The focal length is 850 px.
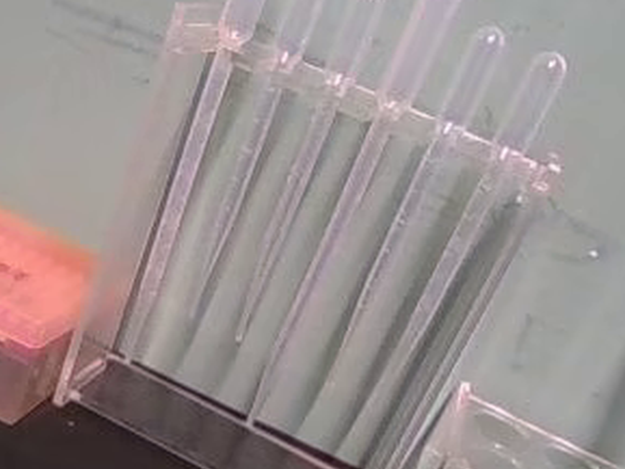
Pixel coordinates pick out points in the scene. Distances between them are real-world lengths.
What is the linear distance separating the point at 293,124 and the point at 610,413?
7.82 inches

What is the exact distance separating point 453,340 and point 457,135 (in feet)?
0.341

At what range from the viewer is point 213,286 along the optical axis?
1.398ft

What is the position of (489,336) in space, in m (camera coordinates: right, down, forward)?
(0.082, 0.048, 0.403)

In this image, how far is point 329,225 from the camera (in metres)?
0.403

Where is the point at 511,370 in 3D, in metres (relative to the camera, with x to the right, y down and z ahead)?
(0.093, 0.065, 0.404)

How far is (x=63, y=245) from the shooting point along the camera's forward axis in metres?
0.420

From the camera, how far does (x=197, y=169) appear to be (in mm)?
412

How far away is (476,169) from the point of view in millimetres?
347

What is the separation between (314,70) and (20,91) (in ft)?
0.518

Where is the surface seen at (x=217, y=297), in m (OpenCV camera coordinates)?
(-0.048, 0.032, 0.427)

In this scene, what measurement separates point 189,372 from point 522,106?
209 millimetres

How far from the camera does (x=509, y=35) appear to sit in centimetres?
36.8

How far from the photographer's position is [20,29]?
41.7cm

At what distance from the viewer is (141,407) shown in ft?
1.323

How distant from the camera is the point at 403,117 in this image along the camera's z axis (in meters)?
0.349

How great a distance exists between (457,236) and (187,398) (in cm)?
15.7

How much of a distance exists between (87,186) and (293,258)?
11.2cm
